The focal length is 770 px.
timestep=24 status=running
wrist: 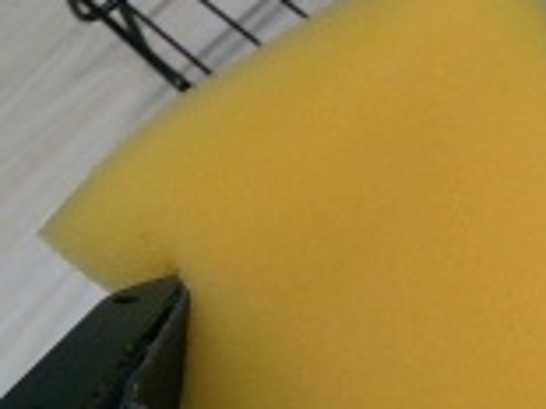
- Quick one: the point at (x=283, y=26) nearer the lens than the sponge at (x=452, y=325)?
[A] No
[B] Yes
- [A] No
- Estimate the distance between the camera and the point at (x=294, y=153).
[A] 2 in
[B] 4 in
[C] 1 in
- [B] 4 in
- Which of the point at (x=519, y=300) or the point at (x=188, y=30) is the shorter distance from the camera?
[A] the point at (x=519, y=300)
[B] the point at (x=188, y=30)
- [A] the point at (x=519, y=300)
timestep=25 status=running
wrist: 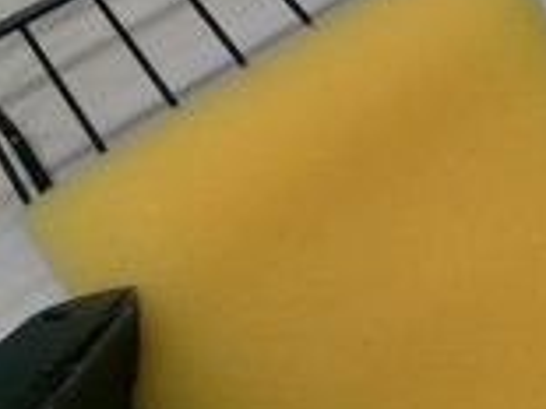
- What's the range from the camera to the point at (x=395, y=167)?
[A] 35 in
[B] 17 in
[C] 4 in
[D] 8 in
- [C] 4 in
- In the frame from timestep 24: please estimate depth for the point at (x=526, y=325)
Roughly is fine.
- 3 in
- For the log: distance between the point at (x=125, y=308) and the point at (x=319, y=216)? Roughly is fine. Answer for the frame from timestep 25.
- 1 in
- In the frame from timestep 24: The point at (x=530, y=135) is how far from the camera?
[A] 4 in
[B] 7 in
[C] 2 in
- [A] 4 in
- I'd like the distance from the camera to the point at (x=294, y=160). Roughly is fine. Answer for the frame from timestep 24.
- 4 in
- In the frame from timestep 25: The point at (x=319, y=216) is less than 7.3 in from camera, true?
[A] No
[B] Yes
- [B] Yes
